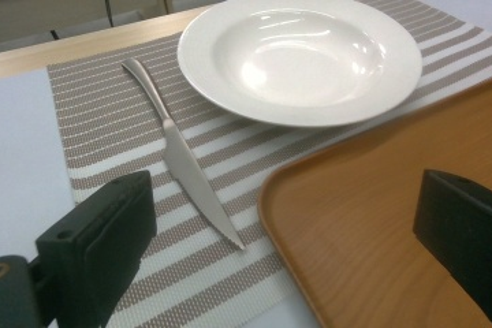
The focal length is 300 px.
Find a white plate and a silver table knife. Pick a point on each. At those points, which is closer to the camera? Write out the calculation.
White plate: pixel (302, 63), depth ≈ 29.1 cm
Silver table knife: pixel (186, 171), depth ≈ 21.6 cm
Comparison: 21.6 < 29.1
Closer: silver table knife
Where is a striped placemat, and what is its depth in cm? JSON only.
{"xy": [205, 284], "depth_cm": 16.9}
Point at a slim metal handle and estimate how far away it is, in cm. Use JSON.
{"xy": [131, 64], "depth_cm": 28.9}
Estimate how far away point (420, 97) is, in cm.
26.9
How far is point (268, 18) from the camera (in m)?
0.308
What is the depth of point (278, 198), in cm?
20.0
